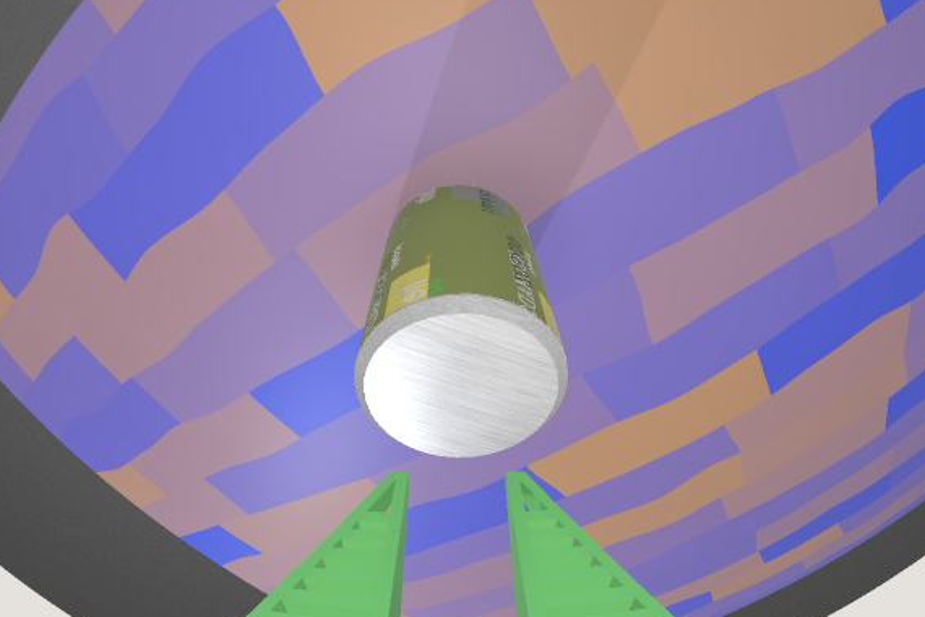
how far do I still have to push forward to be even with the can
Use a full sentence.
Looking down the gripper's axis, the fingertips are behind the can by 4.5 cm.
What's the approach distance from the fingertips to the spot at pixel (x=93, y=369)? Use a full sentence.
The spot at pixel (x=93, y=369) lies ahead of the gripper tips, along the gripper axis, by 16.9 cm.
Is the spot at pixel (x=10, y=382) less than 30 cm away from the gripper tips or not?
nope
